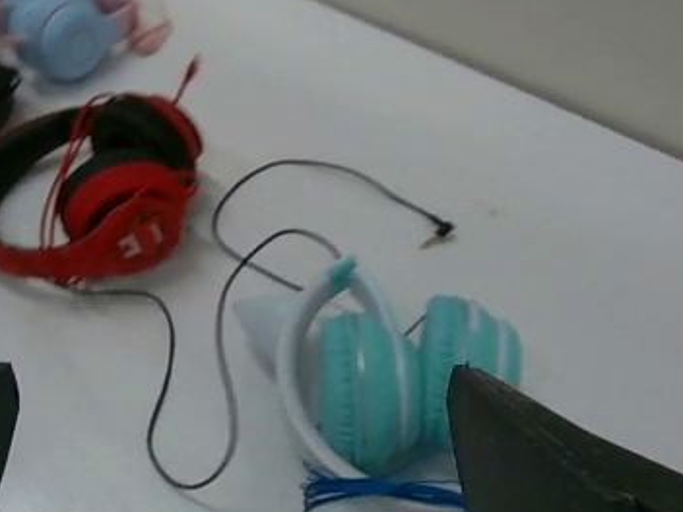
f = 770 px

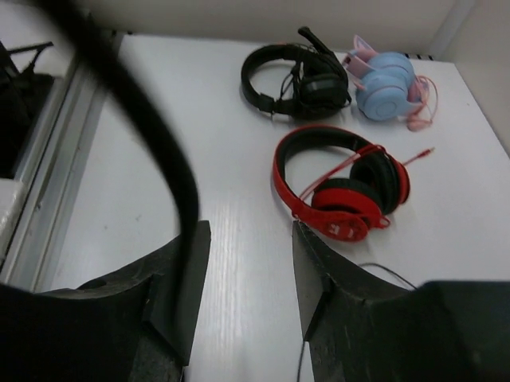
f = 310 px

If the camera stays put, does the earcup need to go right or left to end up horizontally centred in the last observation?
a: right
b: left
b: left
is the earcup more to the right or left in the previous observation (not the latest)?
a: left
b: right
a: left
